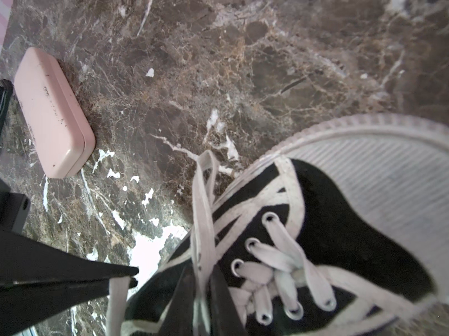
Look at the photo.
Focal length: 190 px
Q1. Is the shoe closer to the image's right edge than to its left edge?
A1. yes

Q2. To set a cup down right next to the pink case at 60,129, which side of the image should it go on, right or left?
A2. left

